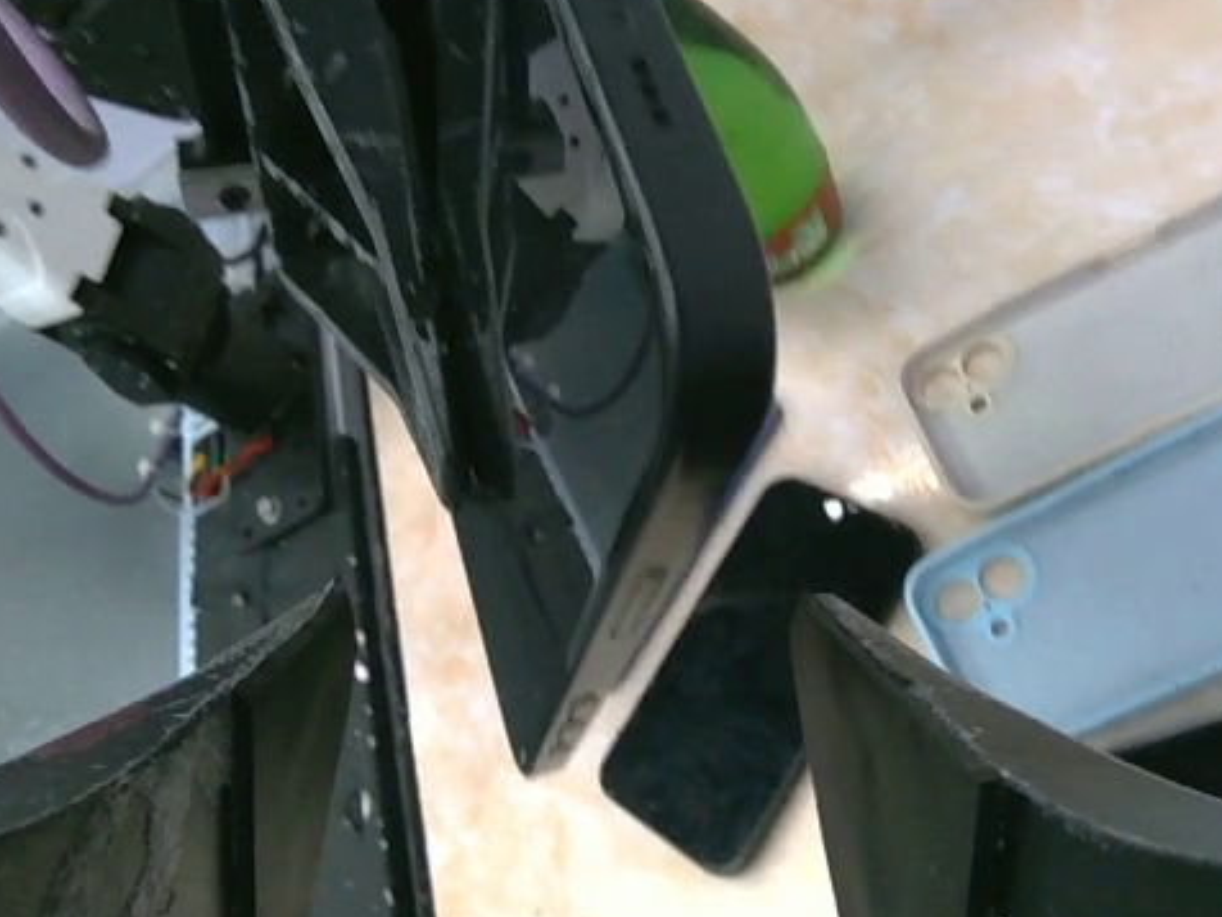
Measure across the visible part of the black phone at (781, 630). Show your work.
Physical span: about 14.6 cm
Edges: (663, 838), (854, 504)
Span in pixels = sqrt((854 - 663)^2 + (838 - 504)^2) = 385 px
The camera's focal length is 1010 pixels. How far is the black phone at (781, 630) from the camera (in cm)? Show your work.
Depth = focal length * physical span / span in pixels = 1010 * 14.6 / 385 = 38.3 cm
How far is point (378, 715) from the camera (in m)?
0.48
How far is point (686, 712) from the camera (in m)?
0.39
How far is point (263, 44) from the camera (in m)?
0.17
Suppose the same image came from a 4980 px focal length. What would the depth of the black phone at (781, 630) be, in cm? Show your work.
Depth = focal length * physical span / span in pixels = 4980 * 14.6 / 385 = 188.9 cm
